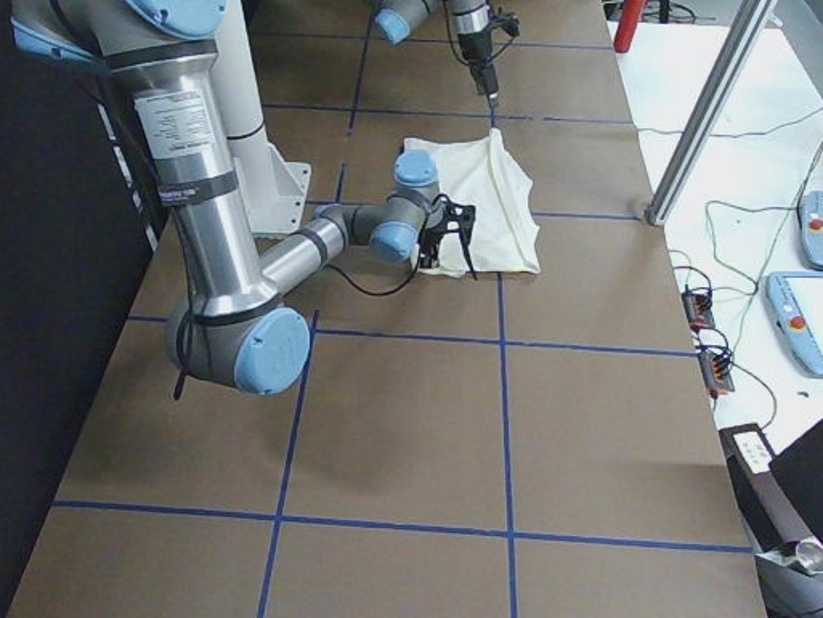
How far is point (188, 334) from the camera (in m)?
0.782
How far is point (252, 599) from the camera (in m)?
0.943
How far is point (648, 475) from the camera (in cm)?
106.3
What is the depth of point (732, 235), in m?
1.567
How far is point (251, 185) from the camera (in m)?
1.378
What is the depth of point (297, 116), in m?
1.691
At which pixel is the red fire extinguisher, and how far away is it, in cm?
(634, 2), 196.2 cm
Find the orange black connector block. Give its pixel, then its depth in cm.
(698, 307), 137.5 cm
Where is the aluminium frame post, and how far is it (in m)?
(693, 154), 1.260 m
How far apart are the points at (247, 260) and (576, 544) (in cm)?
70.5
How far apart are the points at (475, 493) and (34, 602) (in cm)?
73.7
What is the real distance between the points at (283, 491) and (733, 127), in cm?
176.3
